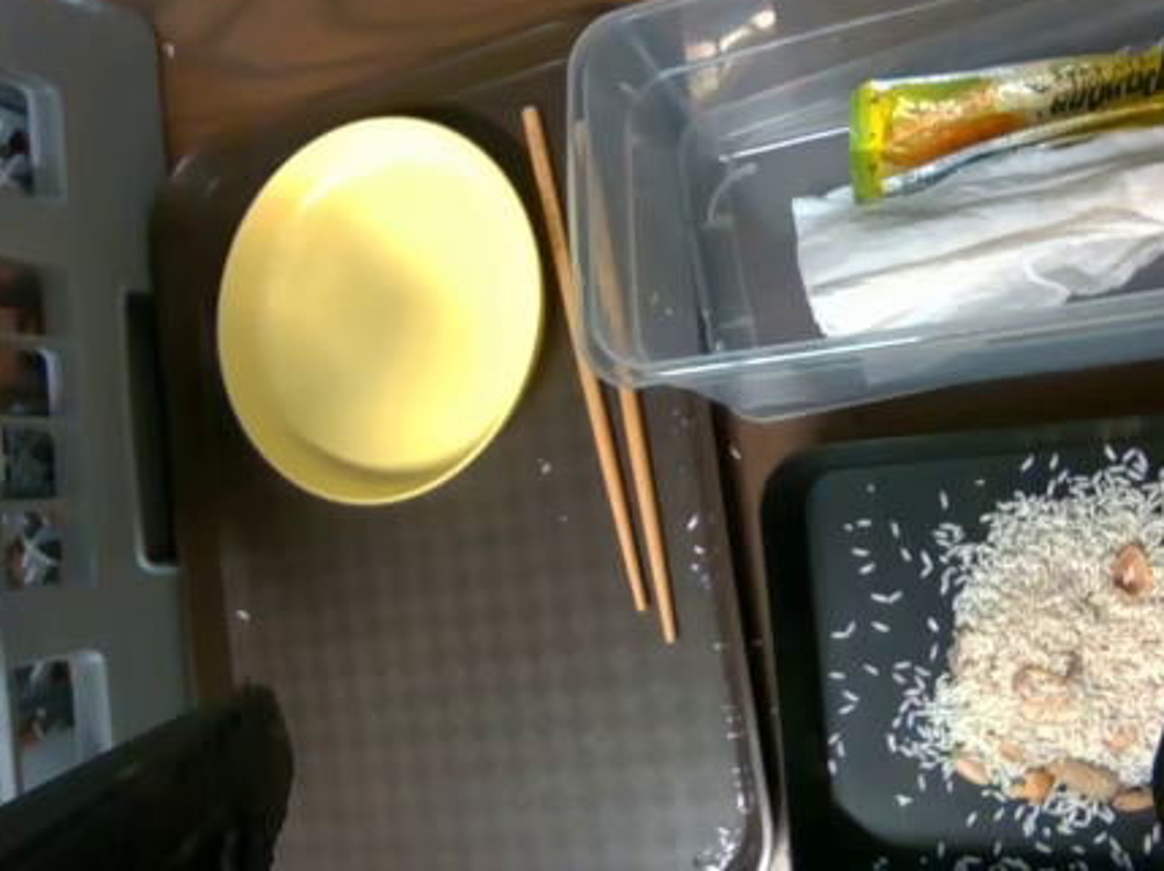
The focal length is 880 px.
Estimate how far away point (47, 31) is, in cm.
44.6
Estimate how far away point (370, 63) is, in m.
0.450
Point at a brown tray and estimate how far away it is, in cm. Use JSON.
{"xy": [530, 747], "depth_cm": 40.6}
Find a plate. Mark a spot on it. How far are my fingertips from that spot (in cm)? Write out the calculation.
Where the fingertips would meet: at (709, 767), depth ≈ 9.5 cm
Plate: at (383, 288), depth ≈ 43.8 cm
Forward = object depth - fingertip depth = 43.8 - 9.5 = 34.3 cm
Right of the fingertips ≈ -16.3 cm
Down from the fingertips ≈ -11.2 cm
Distance = sqrt(forward^2 + right^2 + down^2) = sqrt(34.3^2 + (-16.3)^2 + (-11.2)^2) = 39.6 cm
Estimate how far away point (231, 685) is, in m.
0.460
